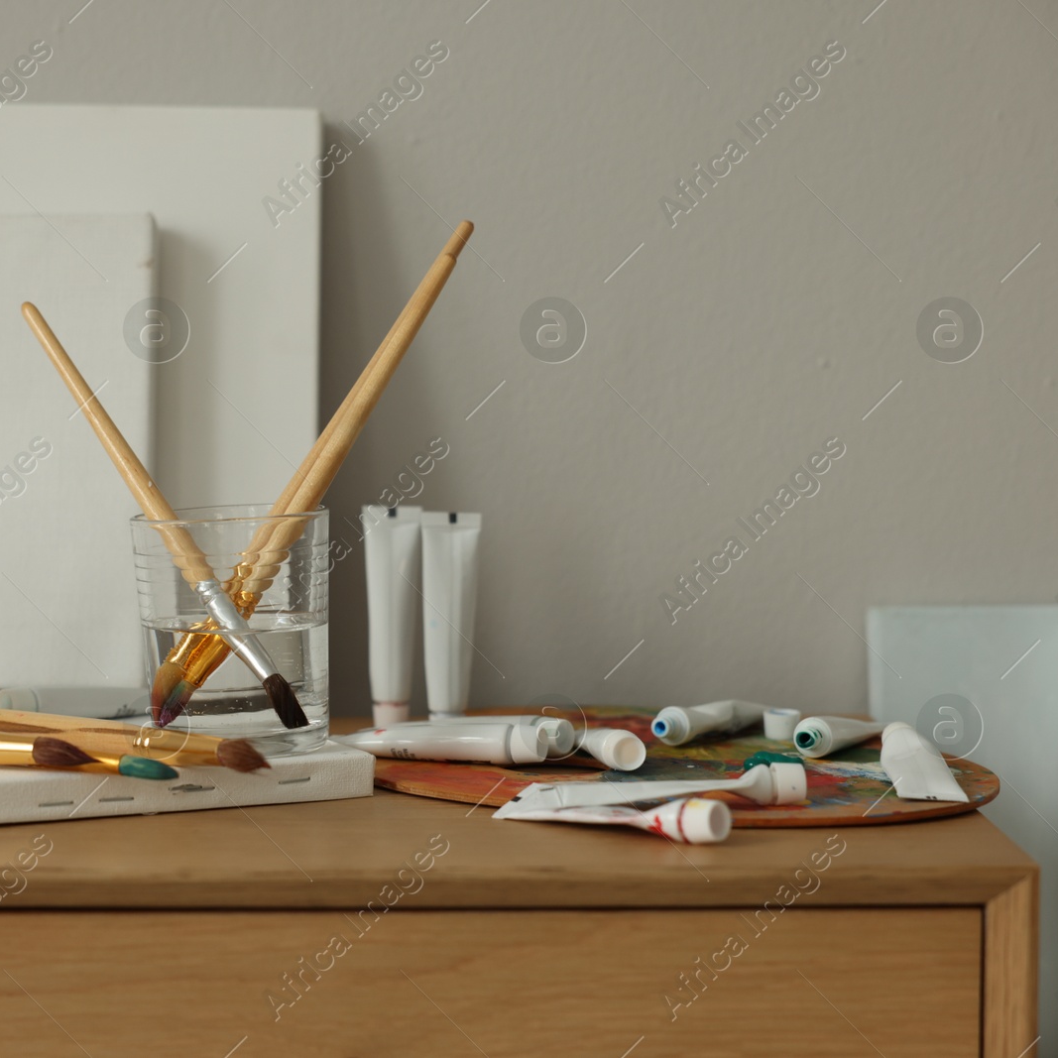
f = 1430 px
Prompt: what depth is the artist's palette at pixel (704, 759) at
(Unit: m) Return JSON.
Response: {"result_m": 0.596}

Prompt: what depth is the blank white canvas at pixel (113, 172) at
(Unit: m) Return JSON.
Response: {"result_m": 0.722}

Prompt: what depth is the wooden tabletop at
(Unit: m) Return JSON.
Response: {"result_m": 0.461}

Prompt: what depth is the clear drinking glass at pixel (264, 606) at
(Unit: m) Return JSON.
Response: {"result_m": 0.556}

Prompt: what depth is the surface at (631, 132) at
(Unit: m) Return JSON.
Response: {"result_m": 0.746}

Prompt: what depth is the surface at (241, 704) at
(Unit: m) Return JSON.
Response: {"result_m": 0.547}

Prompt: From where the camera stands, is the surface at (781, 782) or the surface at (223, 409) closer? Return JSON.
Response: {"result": "surface at (781, 782)"}

